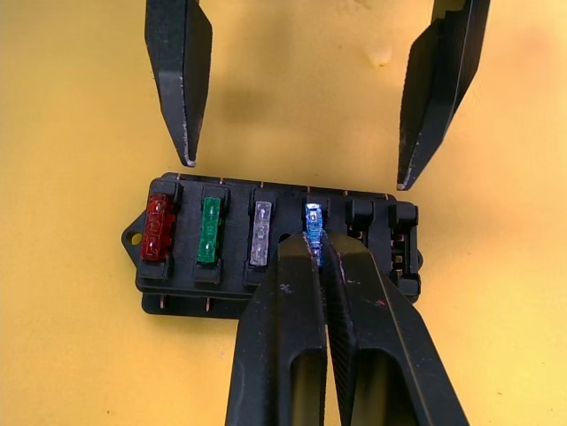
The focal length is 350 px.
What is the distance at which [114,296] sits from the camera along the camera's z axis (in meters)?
0.13

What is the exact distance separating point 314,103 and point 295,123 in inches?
0.55

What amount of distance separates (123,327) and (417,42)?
141mm

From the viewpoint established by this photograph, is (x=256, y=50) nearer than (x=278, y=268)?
No

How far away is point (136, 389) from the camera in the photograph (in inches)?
4.72

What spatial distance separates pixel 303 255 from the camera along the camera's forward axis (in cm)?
7.7

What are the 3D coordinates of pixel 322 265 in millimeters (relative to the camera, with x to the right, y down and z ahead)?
(10, 13, 92)

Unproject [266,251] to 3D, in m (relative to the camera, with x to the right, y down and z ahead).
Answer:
(-0.005, 0.012, 0.115)

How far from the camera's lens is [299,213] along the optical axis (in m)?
0.12

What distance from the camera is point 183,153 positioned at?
11.4 centimetres

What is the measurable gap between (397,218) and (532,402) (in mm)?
88

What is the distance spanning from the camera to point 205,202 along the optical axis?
0.382ft

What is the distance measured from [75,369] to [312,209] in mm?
96

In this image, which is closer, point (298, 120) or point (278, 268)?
point (278, 268)

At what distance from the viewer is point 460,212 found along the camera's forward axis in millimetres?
147

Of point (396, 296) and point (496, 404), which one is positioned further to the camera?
point (496, 404)

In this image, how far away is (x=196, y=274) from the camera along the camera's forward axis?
11.2cm

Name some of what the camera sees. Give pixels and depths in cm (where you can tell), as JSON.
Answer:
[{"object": "green fuse", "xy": [211, 231], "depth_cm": 11.4}, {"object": "clear-white fuse", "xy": [261, 232]}, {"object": "red fuse", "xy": [158, 229], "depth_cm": 11.1}, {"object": "blue fuse", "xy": [312, 218], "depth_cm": 11.3}]
